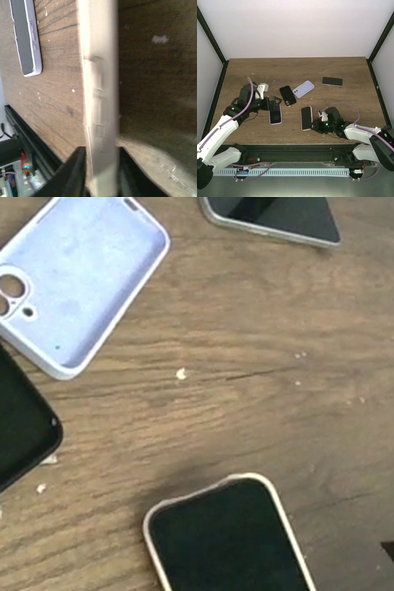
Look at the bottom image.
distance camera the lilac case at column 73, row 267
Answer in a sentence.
In this image, the depth of the lilac case at column 73, row 267 is roughly 15 in.

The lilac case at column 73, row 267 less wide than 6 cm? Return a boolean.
false

